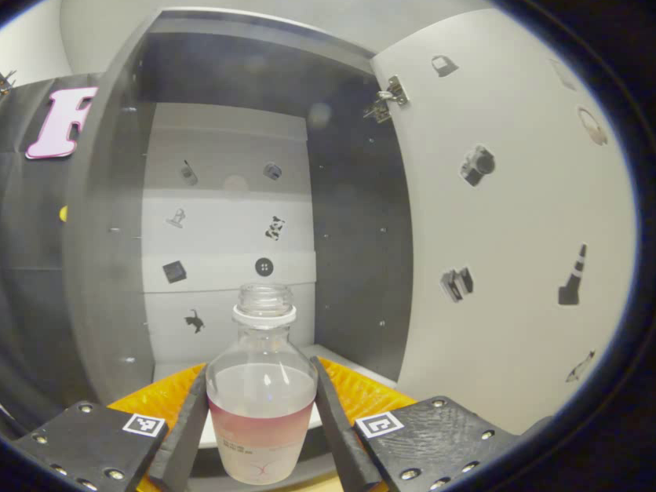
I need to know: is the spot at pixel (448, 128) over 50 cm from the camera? Nope.
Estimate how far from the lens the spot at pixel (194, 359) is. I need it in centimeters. 42.5 cm.
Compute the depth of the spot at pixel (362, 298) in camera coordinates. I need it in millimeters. 460 mm.
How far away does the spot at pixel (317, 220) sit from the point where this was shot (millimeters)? 589 mm.
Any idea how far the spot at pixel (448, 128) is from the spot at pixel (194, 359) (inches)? 25.4 in.
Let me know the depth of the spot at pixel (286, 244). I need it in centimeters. 56.3 cm.
